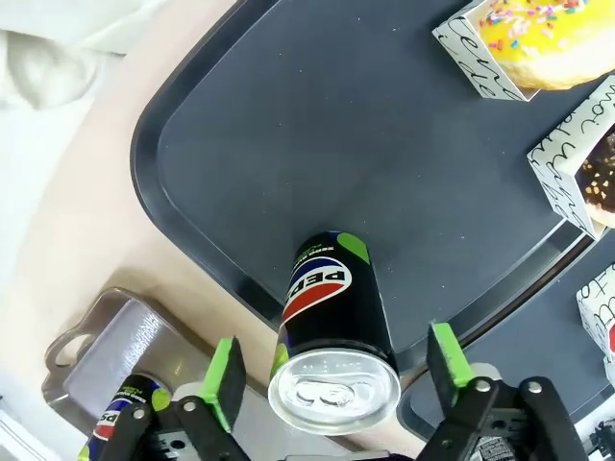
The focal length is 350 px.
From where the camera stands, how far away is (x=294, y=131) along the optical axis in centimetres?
19.5

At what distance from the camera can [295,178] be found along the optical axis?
20.7 centimetres

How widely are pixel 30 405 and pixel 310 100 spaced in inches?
22.96

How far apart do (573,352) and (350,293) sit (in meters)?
0.281

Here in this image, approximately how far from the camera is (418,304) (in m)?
0.239

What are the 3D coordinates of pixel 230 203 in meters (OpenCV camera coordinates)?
(-0.049, -0.020, 0.216)

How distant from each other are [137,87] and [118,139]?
3.8cm

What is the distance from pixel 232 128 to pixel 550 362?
1.116 feet

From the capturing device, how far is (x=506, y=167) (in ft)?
0.637

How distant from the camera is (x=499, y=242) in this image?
216mm

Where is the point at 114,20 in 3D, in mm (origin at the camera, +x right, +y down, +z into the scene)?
(-128, -142, 174)

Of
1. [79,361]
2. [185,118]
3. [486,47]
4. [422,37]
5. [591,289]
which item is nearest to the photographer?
[486,47]

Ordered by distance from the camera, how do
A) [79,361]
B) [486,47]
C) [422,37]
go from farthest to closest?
[79,361], [422,37], [486,47]

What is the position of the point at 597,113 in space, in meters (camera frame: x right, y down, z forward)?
(0.181, -0.076, 0.153)

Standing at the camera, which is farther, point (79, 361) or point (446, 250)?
point (79, 361)

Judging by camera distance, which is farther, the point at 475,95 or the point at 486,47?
the point at 475,95

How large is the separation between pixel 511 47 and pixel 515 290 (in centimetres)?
18.0

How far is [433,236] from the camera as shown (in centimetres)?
21.7

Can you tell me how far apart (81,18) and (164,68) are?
88 millimetres

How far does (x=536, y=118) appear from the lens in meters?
0.179

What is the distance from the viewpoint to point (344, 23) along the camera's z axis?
0.167 metres

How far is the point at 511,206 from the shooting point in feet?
0.671

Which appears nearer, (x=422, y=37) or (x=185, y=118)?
(x=422, y=37)
